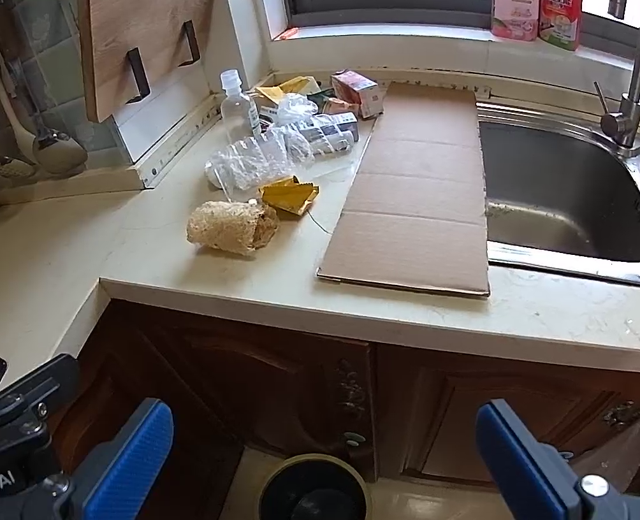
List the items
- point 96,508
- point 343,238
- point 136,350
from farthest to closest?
point 136,350, point 343,238, point 96,508

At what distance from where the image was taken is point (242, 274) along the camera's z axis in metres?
0.407

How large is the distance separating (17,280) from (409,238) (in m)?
0.550

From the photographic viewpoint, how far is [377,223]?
421 millimetres

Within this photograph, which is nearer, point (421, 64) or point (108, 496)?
point (108, 496)

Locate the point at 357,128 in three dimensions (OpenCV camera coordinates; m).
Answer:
(0.059, -0.209, 0.597)

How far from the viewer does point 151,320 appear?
51.6 centimetres

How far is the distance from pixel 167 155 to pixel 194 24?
234 mm

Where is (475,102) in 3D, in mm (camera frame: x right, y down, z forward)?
(276, -286, 623)

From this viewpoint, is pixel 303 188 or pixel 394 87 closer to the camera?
pixel 303 188

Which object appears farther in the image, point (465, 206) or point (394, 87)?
point (394, 87)

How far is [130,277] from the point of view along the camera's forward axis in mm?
433

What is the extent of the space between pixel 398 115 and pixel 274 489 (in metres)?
0.879

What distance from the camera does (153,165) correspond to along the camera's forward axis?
580 millimetres

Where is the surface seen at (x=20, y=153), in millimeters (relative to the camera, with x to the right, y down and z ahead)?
(-524, -198, 522)

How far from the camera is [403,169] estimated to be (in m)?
0.488

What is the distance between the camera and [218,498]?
0.909 m

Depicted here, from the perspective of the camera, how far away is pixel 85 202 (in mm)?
564

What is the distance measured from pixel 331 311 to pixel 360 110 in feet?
1.267

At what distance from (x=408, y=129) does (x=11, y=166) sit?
2.315 ft

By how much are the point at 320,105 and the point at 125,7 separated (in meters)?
0.361

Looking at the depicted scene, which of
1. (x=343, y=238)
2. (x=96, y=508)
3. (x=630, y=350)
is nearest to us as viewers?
(x=96, y=508)

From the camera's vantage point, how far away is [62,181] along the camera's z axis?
596 millimetres
